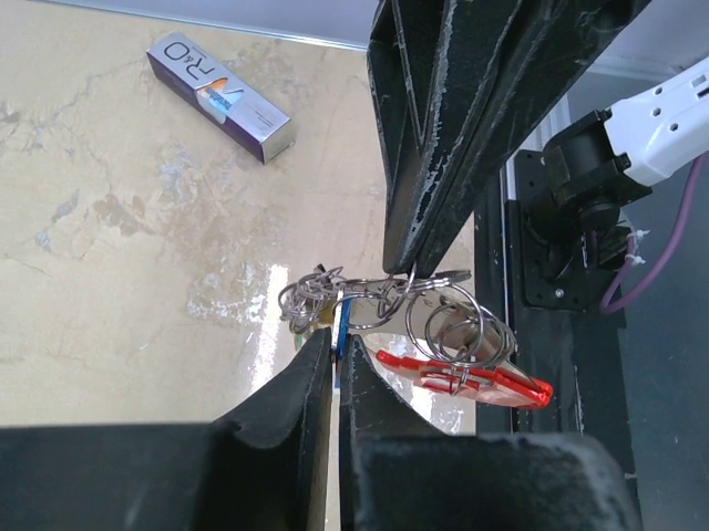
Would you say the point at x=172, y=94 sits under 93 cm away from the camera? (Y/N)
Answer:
Y
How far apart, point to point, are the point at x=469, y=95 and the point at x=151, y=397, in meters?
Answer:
0.399 m
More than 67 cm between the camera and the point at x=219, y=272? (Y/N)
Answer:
N
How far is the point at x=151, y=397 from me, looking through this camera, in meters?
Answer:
0.394 m
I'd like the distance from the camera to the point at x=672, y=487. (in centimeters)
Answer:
40.3 cm
